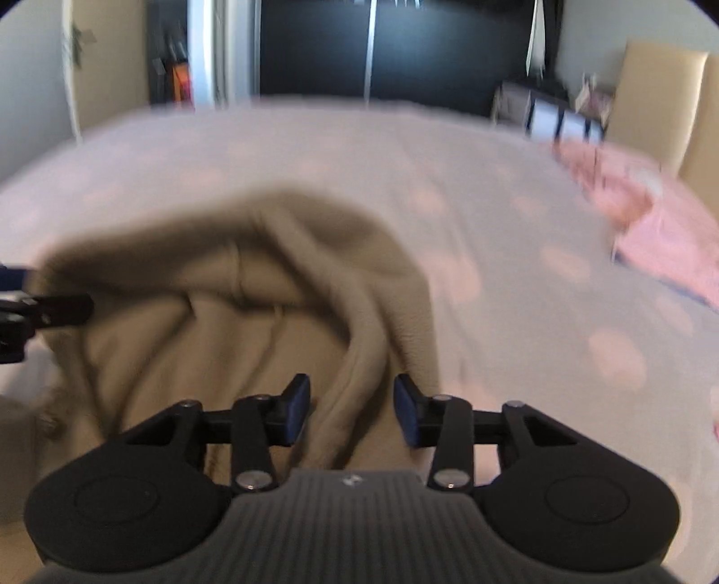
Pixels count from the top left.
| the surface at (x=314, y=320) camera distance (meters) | 0.186 |
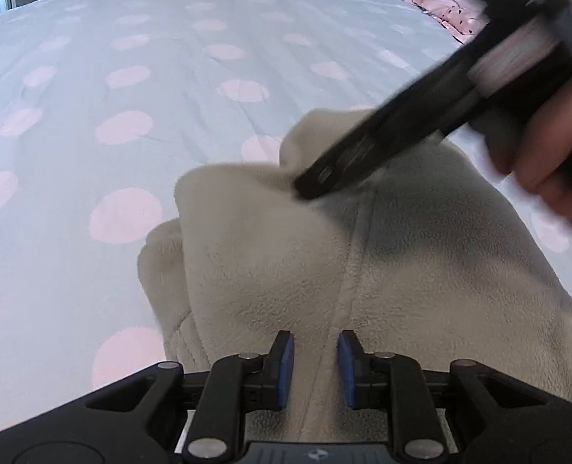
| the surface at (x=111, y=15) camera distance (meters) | 0.687 |
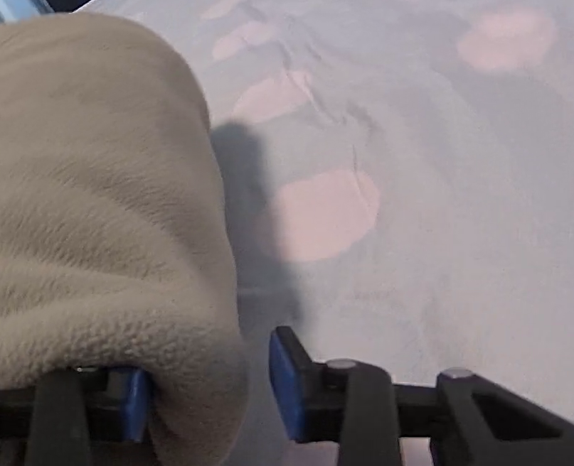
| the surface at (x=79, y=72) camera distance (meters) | 0.186 |
